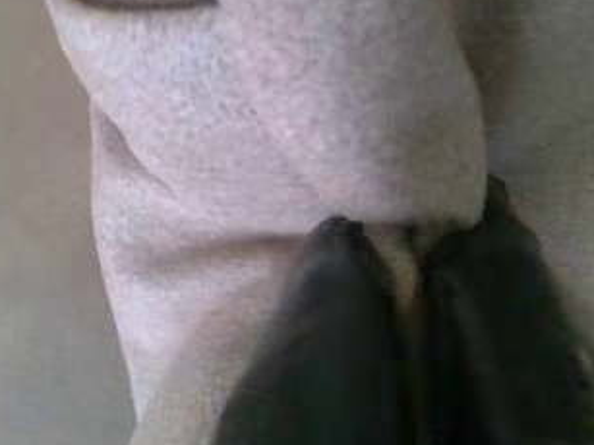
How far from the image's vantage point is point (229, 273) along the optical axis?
10.7 cm

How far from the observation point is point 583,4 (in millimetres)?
75

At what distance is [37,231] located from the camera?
1.047 feet

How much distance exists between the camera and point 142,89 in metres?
0.08

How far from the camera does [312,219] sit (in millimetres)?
85

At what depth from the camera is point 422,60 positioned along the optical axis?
6.5cm

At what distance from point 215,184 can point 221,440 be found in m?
0.04

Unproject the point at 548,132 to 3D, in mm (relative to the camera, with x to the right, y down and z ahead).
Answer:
(30, -11, 92)

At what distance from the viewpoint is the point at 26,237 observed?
0.32 m

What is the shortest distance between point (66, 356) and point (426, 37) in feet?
0.91

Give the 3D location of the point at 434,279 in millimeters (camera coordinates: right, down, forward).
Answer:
(12, 5, 70)

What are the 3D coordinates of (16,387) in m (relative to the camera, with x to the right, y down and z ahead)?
(-0.113, 0.066, 0.322)

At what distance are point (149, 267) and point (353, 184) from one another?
2.22 inches

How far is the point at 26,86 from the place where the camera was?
32.5 centimetres

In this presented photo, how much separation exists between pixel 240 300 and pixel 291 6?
0.05 m

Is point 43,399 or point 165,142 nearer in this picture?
point 165,142

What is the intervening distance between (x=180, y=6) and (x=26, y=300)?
272 millimetres

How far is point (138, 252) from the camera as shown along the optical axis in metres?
0.12
